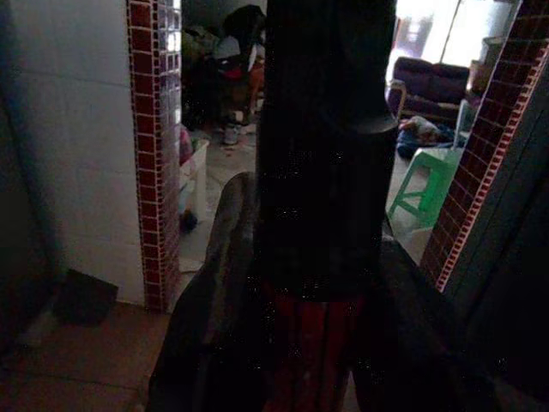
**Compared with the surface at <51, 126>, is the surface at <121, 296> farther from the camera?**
Yes.

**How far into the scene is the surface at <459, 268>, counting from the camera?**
The camera is 938 mm from the surface at <459, 268>.

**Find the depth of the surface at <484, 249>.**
It's about 901 mm away.

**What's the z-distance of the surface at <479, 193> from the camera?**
Somewhere near 870 mm.

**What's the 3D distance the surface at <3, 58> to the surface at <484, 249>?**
Best guess: 1250 mm.

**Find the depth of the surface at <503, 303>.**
The camera is 926 mm from the surface at <503, 303>.

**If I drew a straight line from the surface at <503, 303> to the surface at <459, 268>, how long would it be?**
Straight line: 147 mm.

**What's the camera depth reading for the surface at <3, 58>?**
791 mm.

